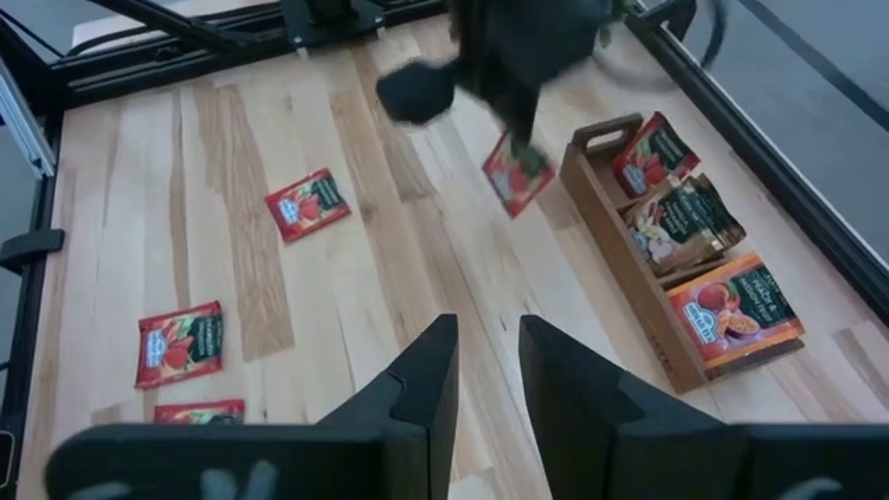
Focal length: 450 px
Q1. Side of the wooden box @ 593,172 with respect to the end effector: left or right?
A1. right

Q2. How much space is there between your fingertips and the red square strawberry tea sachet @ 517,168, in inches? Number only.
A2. 12.0

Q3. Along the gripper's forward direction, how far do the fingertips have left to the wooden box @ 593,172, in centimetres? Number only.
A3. 32.3

